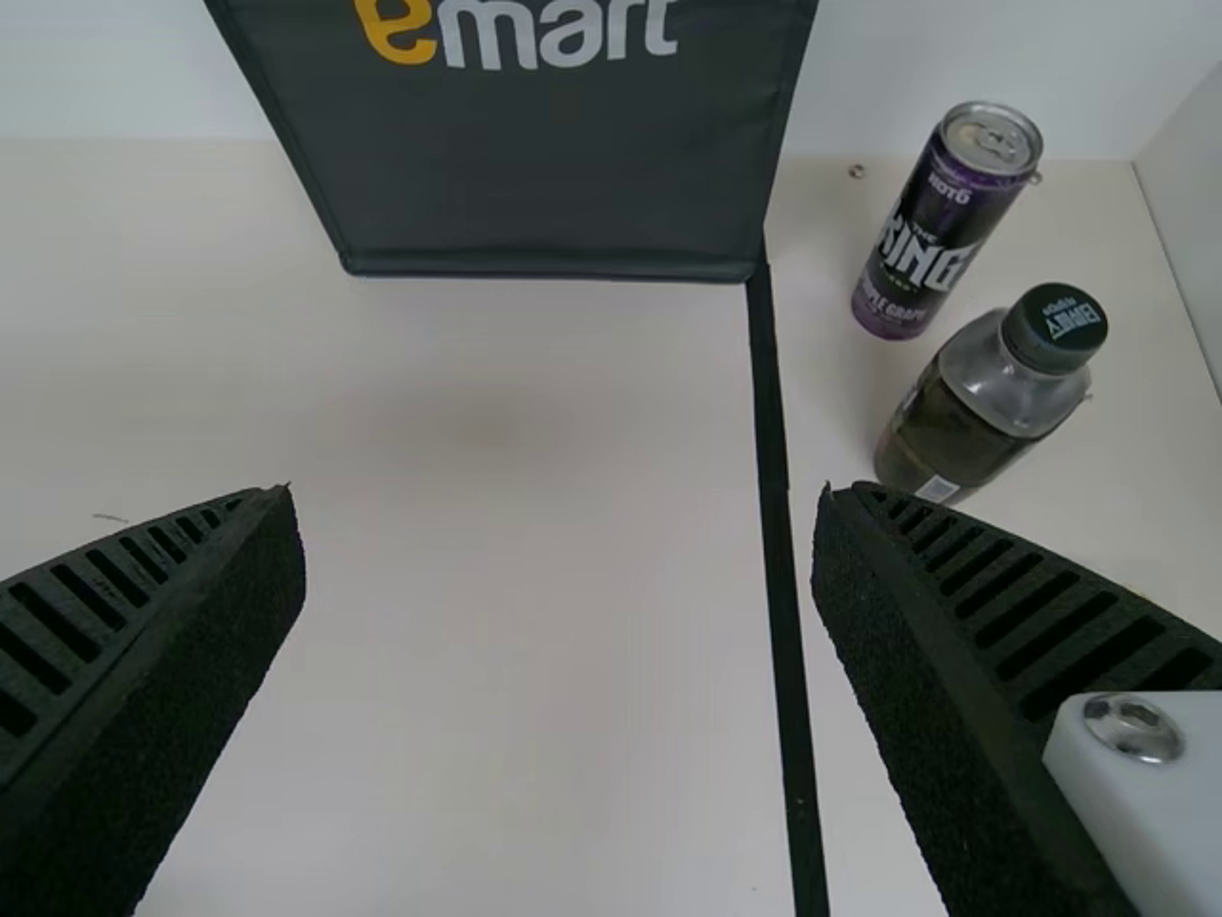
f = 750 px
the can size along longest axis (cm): 15.4
